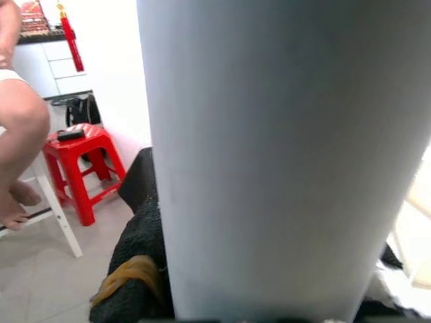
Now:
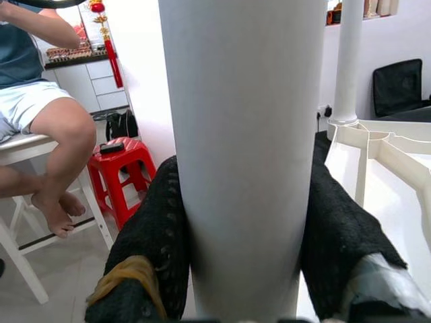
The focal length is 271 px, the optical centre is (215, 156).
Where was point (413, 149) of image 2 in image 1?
hidden
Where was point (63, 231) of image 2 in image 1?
[15, 223]
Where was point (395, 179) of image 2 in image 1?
hidden
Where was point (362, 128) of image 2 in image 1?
hidden
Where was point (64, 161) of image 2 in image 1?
[14, 149]
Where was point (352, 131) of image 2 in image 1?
hidden
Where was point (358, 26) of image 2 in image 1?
hidden
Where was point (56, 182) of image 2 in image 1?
[5, 171]
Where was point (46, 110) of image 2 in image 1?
out of view
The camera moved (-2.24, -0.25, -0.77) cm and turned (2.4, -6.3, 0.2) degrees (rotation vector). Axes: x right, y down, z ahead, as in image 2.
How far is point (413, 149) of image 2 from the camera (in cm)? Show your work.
Match in image 1: hidden, so can't triangulate
Depth by eye ≈ 42.2 cm
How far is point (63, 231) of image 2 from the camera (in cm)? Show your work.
Match in image 1: (15, 223)
Lens distortion: small
With the camera's turn undone = (15, 223) rotated by (-2.4, 6.3, -0.2) degrees = (56, 231)
Shift in x = 56 - 63 = -7 px, too small to triangulate
Depth by eye ≈ 107.3 cm
